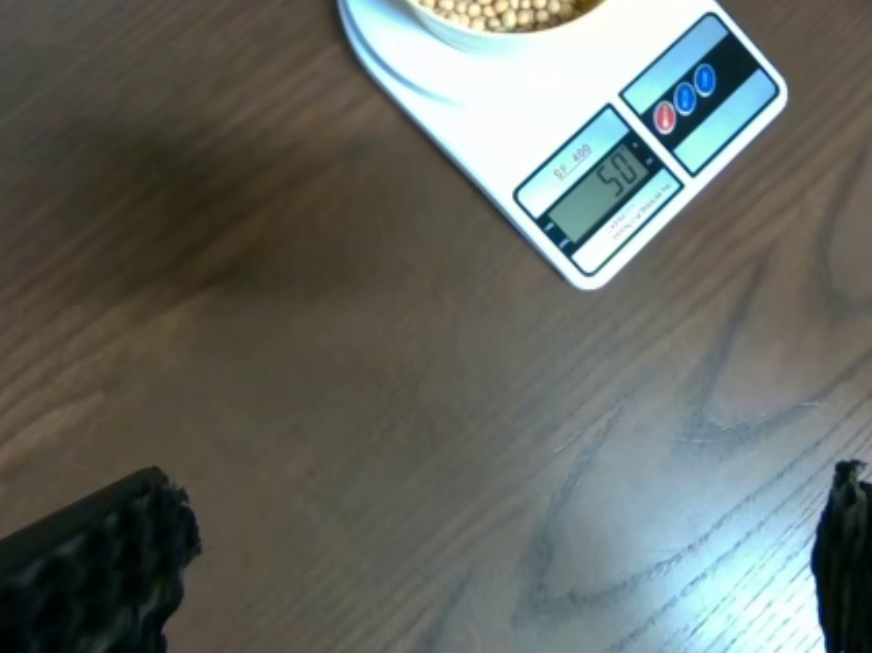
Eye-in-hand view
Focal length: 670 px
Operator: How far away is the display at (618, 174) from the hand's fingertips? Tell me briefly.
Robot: 25.4 cm in a straight line.
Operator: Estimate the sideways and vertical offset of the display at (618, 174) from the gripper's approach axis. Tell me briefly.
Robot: It's 5.3 cm to the right and 2.5 cm down.
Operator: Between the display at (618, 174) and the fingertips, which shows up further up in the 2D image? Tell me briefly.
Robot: In the 2D image, the display at (618, 174) appears further up.
